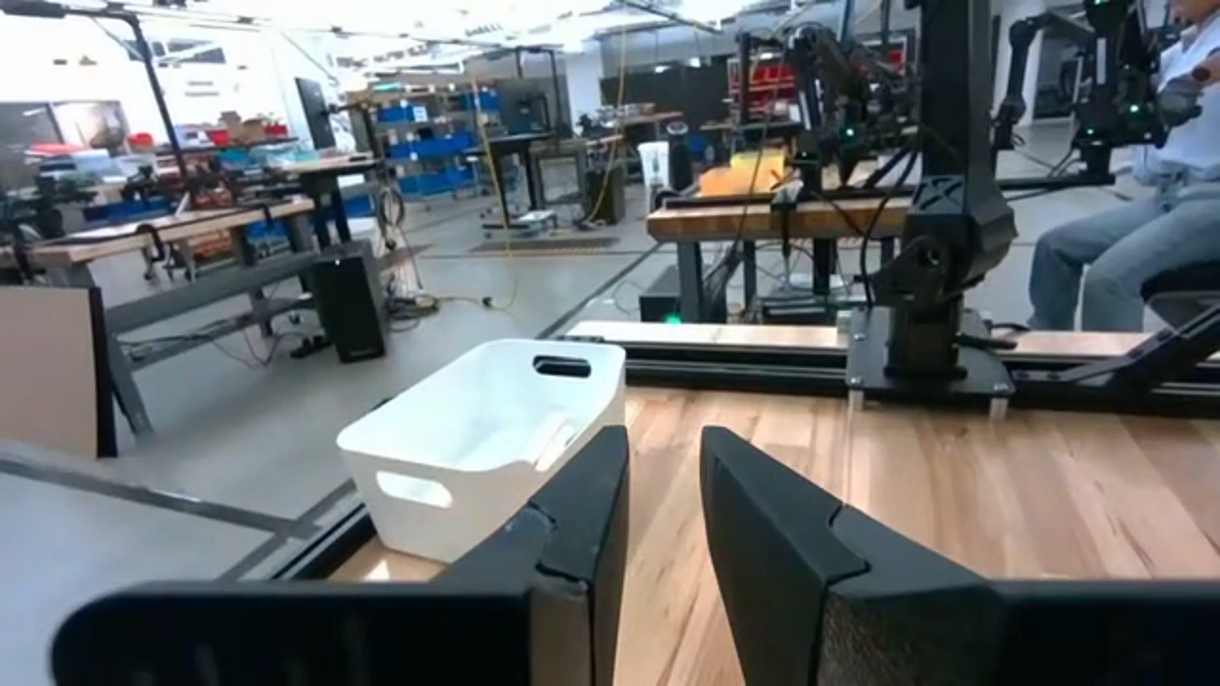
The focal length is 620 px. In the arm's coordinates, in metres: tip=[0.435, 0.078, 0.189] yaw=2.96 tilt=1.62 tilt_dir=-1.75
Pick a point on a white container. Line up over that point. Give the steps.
White container: at (443, 492)
Going straight down, the gripper lands: below the image
Offset right in the image ≈ -0.130 m
Offset up in the image ≈ 0.235 m
Image right, in the arm's axes = (cos(yaw), sin(yaw)) = (cos(2.96), sin(2.96)) = (-0.984, 0.181)
Image up, in the arm's axes = (-sin(yaw), cos(yaw)) = (-0.181, -0.984)
Move = offset right × image right + offset up × image up = -0.130 × (-0.984, 0.181) + 0.235 × (-0.181, -0.984) = (0.085, -0.255) m
Target = tip + move = (0.435, 0.078) + (0.085, -0.255) = (0.520, -0.177) m
Length of the move = √(0.085² + (-0.255)²) = 0.269 m
Already lined up (within 0.02 m)? 0.269 ≥ 0.02, so no
